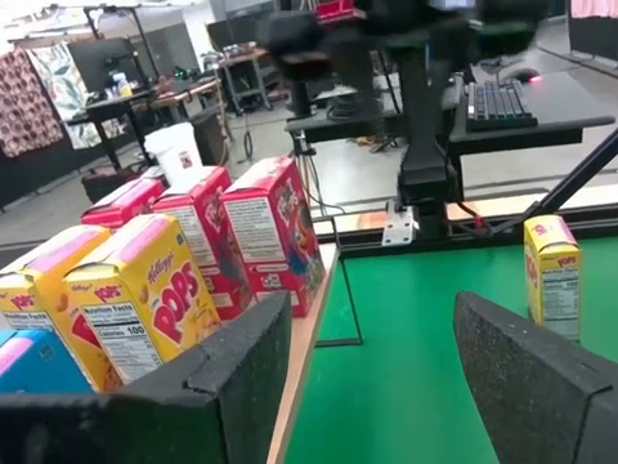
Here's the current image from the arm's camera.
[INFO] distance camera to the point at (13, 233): 4.092 metres.
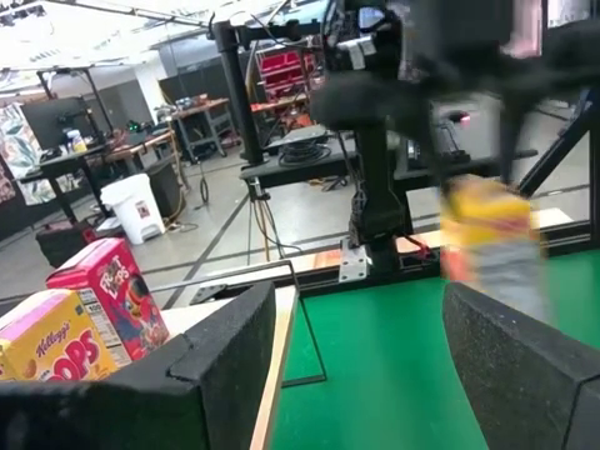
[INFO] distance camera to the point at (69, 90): 4.745 metres.
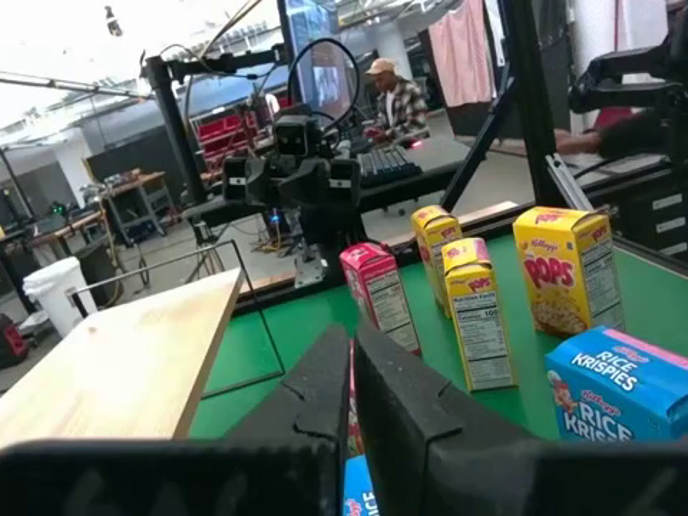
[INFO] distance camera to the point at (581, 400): 0.254 metres.
